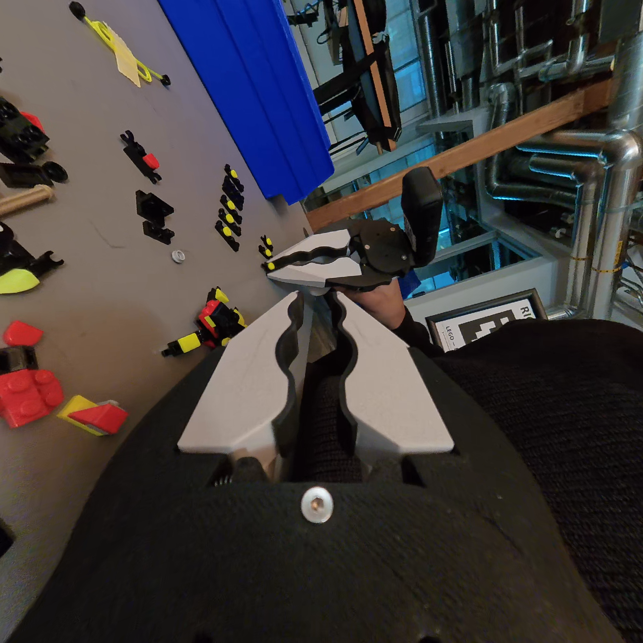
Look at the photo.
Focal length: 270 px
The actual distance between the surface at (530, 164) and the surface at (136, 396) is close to 3628 millimeters.
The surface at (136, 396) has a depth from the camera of 121 millimeters.
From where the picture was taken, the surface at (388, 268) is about 292 millimeters away.
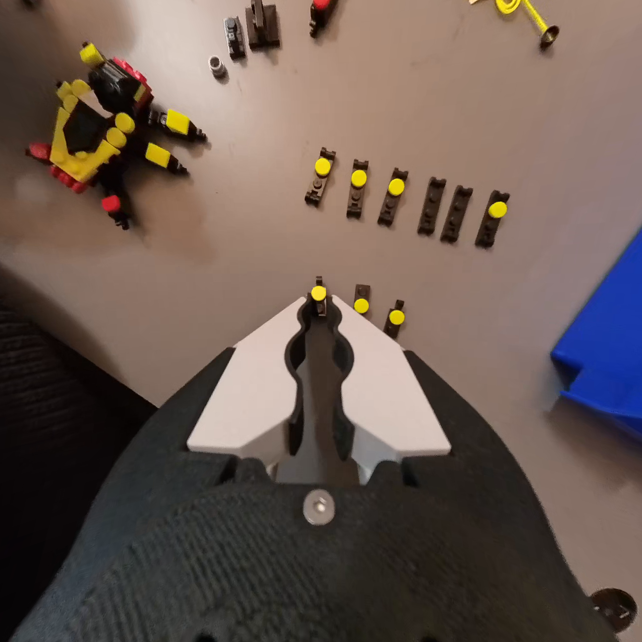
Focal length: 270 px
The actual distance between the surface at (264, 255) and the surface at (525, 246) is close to 146 millimeters.
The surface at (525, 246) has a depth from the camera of 150 millimeters.
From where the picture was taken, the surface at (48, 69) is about 143 millimeters away.
